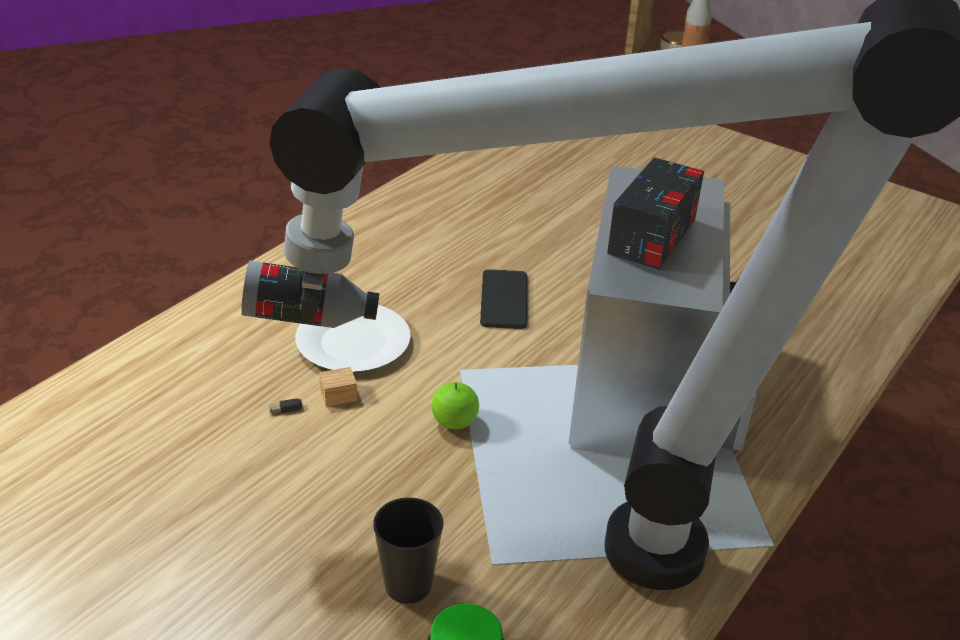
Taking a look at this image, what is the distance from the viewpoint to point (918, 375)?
2.740 m

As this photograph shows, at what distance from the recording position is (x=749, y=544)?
126.1 cm

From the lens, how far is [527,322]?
5.203 ft

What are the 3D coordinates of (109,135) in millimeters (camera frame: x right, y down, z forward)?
(-1247, -621, 3605)

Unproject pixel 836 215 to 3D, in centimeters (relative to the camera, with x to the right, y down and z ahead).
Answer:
(30.2, -8.9, 90.8)

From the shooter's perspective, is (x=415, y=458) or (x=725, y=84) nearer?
(x=725, y=84)

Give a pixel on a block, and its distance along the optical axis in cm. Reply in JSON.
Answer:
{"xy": [338, 386], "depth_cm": 141.4}

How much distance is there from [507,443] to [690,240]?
0.347 meters

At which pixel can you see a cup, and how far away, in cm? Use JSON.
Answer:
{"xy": [408, 531], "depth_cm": 118.3}

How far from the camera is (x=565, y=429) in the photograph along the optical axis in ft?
4.621

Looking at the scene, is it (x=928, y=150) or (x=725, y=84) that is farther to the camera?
(x=928, y=150)

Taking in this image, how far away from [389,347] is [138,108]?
2619 millimetres

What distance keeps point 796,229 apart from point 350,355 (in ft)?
2.459

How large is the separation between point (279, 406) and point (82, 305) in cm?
163.3

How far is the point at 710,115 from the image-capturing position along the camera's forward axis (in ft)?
2.924

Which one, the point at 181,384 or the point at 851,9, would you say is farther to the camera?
the point at 851,9

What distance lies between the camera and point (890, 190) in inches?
77.62

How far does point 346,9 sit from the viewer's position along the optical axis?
460.3 cm

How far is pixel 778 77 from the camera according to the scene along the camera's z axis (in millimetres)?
856
